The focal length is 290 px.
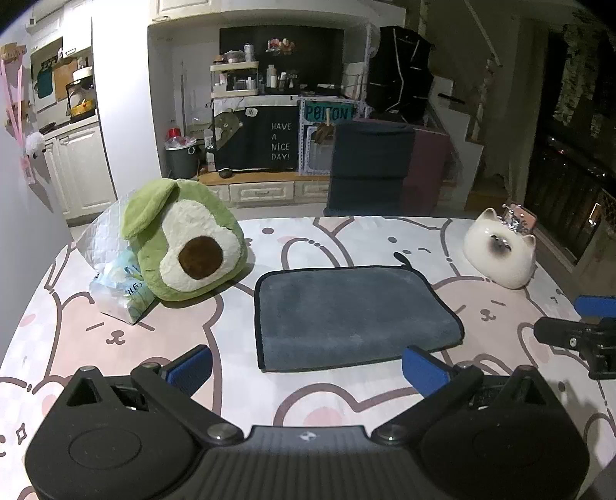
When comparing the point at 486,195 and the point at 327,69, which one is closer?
the point at 327,69

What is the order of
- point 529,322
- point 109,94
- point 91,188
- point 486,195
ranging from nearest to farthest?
point 529,322 < point 109,94 < point 91,188 < point 486,195

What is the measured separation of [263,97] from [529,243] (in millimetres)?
1854

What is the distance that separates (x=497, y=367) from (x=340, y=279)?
0.299 metres

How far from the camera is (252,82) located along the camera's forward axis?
5.284 feet

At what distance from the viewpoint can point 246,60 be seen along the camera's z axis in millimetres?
1491

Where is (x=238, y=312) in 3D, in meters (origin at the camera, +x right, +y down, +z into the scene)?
(-0.103, 0.048, 0.422)

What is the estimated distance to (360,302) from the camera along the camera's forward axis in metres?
0.437

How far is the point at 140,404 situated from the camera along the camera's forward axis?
0.273 feet

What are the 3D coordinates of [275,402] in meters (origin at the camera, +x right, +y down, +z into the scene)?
(-0.038, 0.145, 0.322)

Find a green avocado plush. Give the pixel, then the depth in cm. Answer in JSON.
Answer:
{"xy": [184, 246], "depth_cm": 38.7}

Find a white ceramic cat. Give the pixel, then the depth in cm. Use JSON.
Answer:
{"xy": [500, 250], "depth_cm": 47.1}

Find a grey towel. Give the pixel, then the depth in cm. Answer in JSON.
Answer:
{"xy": [354, 317], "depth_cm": 41.2}

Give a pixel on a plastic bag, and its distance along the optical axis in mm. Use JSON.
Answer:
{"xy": [115, 277], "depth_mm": 354}

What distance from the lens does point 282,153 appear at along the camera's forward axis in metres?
1.959

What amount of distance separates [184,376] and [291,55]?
7.040 feet

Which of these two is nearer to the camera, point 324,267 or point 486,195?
point 324,267

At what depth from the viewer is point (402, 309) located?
429 mm

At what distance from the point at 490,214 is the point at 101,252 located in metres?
0.708

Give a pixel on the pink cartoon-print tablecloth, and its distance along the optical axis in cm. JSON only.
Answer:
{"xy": [134, 346], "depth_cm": 35.8}

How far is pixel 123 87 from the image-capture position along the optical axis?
1.296m

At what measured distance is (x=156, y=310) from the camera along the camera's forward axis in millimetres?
410
